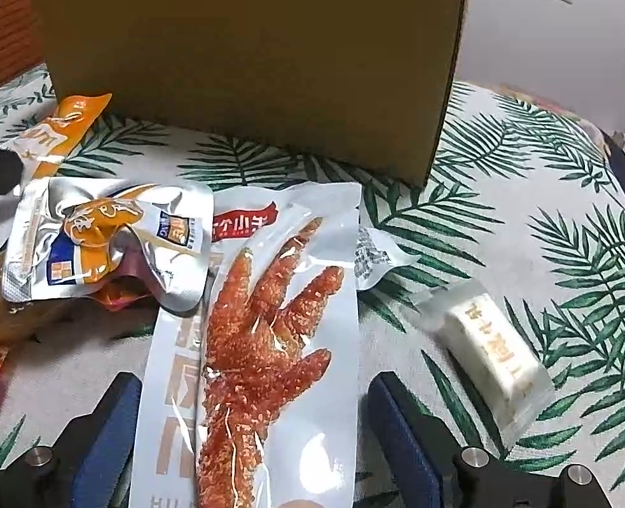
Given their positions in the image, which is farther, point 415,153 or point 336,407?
point 415,153

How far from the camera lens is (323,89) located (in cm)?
19.2

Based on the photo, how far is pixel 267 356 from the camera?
0.357 ft

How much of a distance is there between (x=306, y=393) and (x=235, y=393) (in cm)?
2.0

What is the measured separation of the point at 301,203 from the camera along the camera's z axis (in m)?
0.152

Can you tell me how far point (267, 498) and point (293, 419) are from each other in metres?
0.023

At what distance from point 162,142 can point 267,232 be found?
13.7 centimetres

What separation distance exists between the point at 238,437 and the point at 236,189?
0.105 m

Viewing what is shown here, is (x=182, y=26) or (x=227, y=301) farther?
(x=182, y=26)

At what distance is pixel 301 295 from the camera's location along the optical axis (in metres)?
0.121

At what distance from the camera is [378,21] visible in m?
0.155

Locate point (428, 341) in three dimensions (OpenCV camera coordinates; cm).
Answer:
(4.5, 3.2, 14.1)

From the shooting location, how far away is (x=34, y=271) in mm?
110

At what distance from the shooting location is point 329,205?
14.8cm

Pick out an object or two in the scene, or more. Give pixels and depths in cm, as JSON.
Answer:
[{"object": "chicken-foot pack", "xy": [259, 388], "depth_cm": 10.4}]

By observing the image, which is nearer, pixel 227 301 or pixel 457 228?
pixel 227 301

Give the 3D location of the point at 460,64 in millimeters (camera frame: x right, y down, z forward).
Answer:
(780, -961, 1738)

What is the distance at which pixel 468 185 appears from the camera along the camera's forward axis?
0.218 meters
